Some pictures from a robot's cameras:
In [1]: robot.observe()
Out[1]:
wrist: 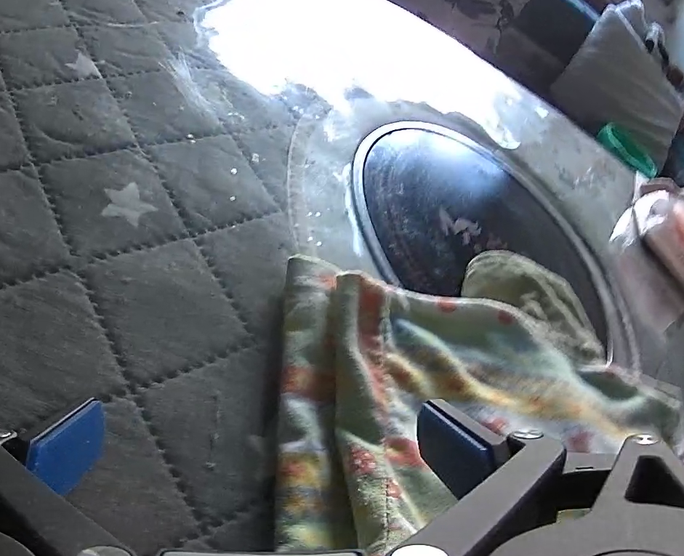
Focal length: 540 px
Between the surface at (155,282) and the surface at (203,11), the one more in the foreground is the surface at (155,282).
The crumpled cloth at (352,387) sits 204 mm from the camera.
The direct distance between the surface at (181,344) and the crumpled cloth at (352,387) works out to 67 mm.
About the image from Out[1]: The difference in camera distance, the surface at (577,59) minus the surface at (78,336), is 1650 mm.
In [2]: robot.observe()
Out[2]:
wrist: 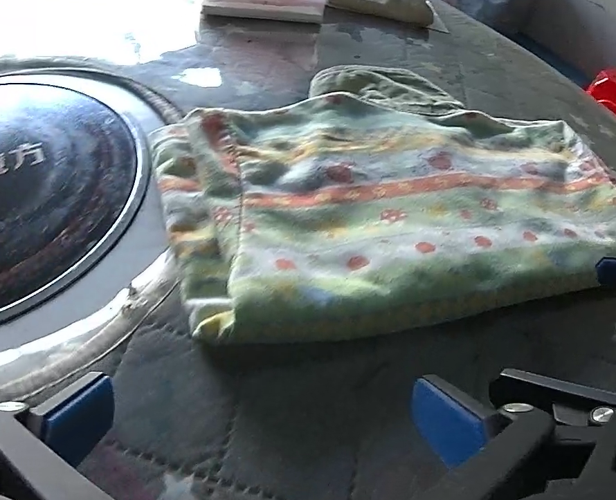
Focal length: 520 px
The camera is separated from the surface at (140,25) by 429 mm.
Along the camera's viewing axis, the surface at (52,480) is 66 mm out.
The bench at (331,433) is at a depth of 196 mm.
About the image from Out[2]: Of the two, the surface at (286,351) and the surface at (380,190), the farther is the surface at (380,190).
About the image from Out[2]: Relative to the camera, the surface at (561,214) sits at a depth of 302 mm.
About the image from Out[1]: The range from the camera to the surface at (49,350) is 167 mm.
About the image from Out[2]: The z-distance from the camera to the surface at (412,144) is 308 mm.
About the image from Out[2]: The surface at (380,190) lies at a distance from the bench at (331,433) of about 136 mm.
